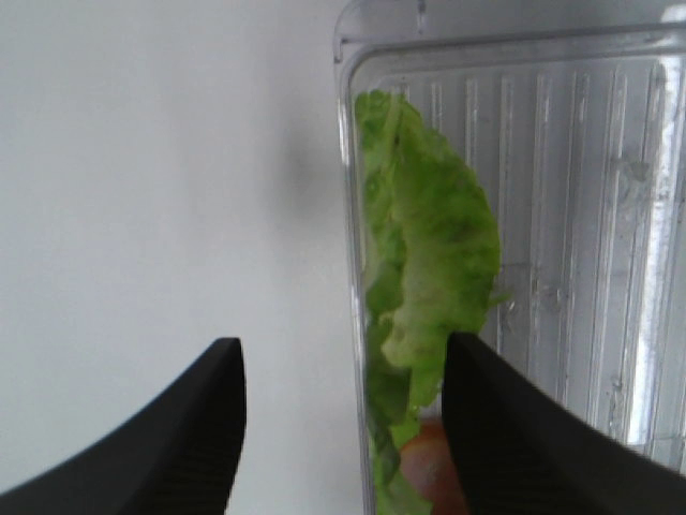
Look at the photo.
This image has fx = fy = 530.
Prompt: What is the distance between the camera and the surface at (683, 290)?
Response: approx. 18.5 centimeters

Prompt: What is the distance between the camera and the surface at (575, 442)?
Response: approx. 7.5 centimeters

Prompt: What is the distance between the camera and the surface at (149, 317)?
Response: approx. 20.2 centimeters

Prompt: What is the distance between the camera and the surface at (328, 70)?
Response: approx. 17.3 centimeters

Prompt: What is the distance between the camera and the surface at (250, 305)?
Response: approx. 19.9 centimeters

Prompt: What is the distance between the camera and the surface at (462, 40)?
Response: approx. 16.7 centimeters

